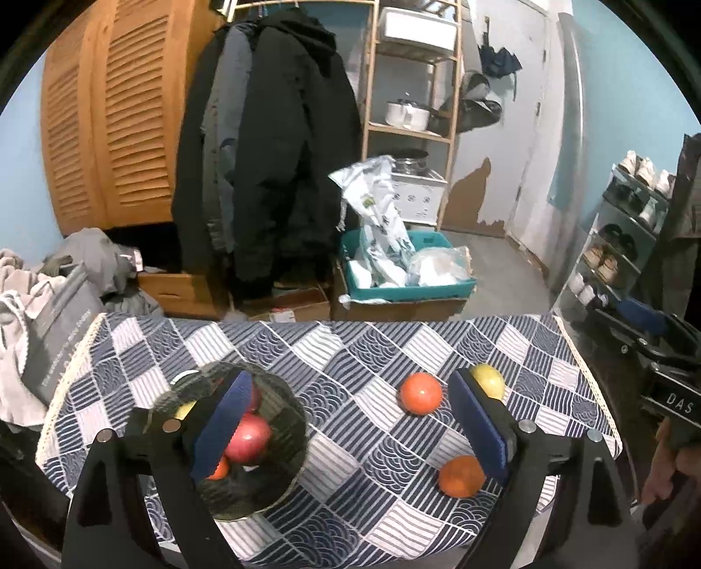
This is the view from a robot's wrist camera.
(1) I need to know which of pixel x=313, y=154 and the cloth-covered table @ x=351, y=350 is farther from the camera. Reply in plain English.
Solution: Of pixel x=313, y=154 and the cloth-covered table @ x=351, y=350, the one with the larger depth is pixel x=313, y=154.
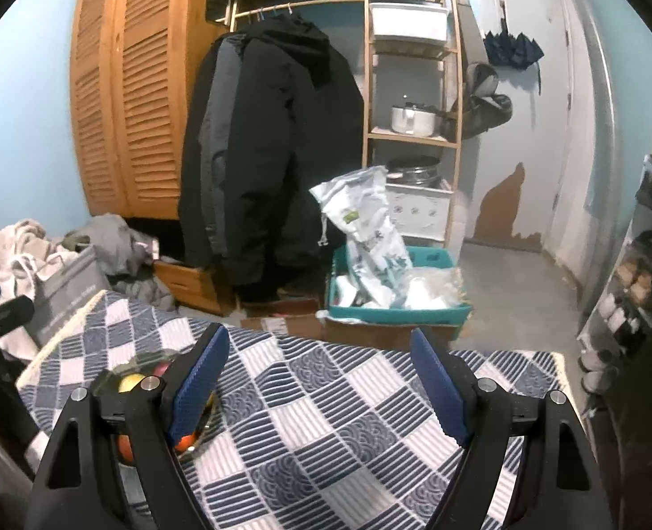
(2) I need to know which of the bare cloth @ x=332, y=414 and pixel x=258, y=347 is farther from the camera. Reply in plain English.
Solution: Of the bare cloth @ x=332, y=414 and pixel x=258, y=347, the one with the larger depth is pixel x=258, y=347.
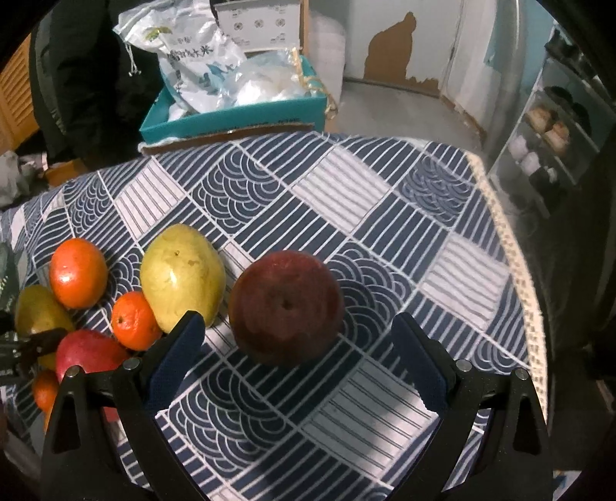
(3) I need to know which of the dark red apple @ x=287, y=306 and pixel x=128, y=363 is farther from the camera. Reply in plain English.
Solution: Of the dark red apple @ x=287, y=306 and pixel x=128, y=363, the one with the larger depth is the dark red apple @ x=287, y=306.
